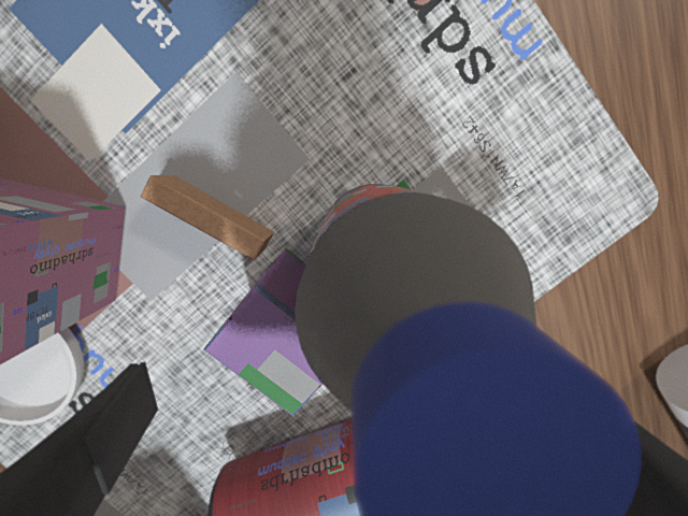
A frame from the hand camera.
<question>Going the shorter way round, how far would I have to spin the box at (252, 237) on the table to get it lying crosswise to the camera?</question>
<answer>Roughly 31 degrees</answer>
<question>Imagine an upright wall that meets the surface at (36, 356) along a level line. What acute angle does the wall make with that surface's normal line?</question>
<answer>Roughly 0 degrees</answer>
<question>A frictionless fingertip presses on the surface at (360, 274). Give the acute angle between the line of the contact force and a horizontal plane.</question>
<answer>Roughly 25 degrees</answer>
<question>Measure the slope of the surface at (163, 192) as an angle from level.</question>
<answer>Roughly 1 degree</answer>
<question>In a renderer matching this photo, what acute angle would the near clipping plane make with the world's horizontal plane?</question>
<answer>Roughly 13 degrees</answer>
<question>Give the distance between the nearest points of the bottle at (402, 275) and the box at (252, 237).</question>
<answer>Roughly 2 cm</answer>
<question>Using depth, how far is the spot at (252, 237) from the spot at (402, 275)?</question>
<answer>Roughly 11 cm</answer>
